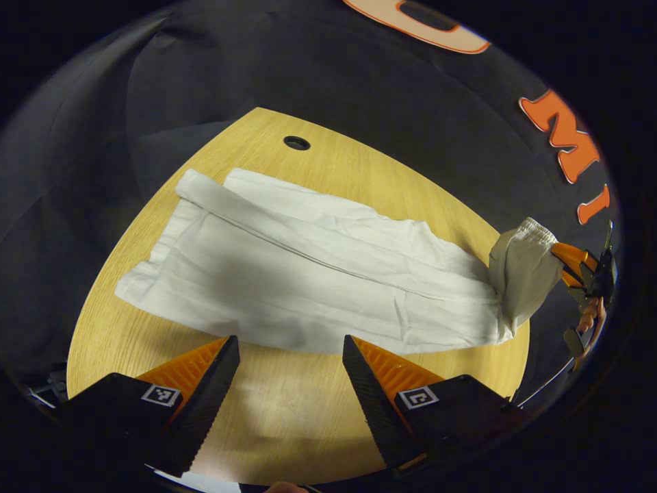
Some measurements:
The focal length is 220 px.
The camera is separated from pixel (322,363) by 16.6cm.
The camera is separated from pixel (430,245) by 31.0cm.
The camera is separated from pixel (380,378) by 8.9cm.
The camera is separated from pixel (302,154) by 31.7cm.
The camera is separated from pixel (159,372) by 6.5cm.
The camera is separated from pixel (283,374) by 14.8cm.
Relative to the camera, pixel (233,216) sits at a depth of 19.3cm.
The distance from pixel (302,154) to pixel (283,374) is 33.1cm.
